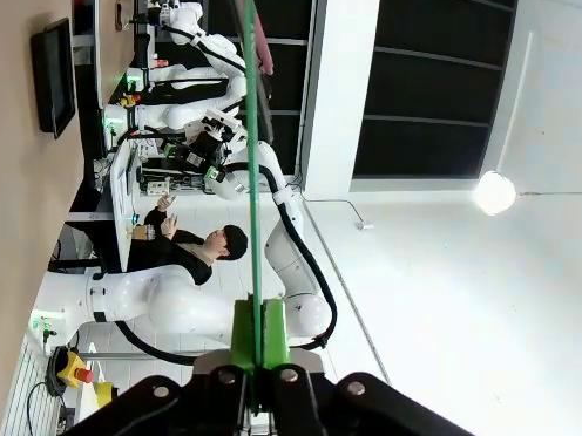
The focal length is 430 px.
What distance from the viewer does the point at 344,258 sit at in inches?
173.85

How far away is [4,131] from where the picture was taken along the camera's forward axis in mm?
457

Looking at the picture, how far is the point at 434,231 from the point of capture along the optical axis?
499.2cm

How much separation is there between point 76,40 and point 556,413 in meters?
4.156

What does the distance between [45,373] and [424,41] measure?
512.1 cm

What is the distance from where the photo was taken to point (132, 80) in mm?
2393

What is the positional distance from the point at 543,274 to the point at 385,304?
6.992 ft

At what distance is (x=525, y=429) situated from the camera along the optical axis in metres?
2.713

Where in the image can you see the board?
[252, 155]

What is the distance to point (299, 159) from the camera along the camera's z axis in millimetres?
5372

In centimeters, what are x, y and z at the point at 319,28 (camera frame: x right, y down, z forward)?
(33.6, -206.3, 432.4)

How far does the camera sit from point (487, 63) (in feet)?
16.546

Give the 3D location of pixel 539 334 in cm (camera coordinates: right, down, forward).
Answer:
(244.1, 114.3, 356.8)

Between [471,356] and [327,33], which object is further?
[327,33]

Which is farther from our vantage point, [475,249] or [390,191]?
[390,191]

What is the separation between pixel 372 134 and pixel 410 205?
3.475ft

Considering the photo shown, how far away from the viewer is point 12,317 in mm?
464

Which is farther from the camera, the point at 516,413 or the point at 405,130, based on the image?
the point at 405,130
